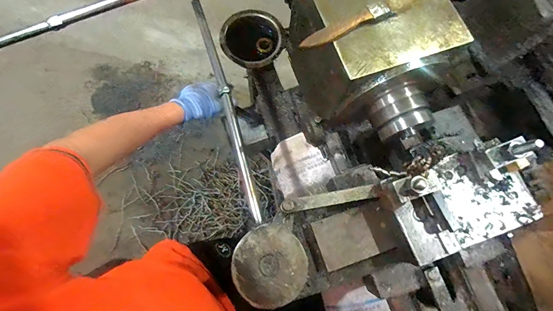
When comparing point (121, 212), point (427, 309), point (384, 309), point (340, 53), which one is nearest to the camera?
point (340, 53)

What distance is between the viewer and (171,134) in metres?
1.36

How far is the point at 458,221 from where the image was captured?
0.39 m

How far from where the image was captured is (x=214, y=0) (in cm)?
157.8

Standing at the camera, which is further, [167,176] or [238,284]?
[167,176]

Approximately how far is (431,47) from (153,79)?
1421mm

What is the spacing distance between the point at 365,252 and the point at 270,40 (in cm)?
45.7

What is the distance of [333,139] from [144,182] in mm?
1061

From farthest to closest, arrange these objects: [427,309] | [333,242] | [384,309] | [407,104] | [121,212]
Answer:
[121,212] > [384,309] > [427,309] > [333,242] > [407,104]

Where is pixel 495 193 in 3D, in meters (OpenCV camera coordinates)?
(0.286, 0.048, 0.396)

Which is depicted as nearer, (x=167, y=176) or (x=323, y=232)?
(x=323, y=232)

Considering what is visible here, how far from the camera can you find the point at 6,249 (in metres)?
0.19

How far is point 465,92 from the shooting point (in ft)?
1.85

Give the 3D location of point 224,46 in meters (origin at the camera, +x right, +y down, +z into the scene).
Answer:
(-0.114, -0.237, 0.629)

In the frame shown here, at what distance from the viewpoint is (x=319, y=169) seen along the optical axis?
1.894ft

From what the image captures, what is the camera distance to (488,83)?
555 millimetres

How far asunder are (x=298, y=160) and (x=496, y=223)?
323 mm

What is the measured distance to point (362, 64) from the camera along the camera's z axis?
0.33 metres

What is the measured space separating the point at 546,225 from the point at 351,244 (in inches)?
13.41

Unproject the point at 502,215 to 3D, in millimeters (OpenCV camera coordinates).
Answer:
(288, 76, 390)

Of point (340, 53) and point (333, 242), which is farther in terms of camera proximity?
point (333, 242)

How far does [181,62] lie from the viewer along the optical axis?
147.6 centimetres

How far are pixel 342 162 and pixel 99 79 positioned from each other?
1427 mm
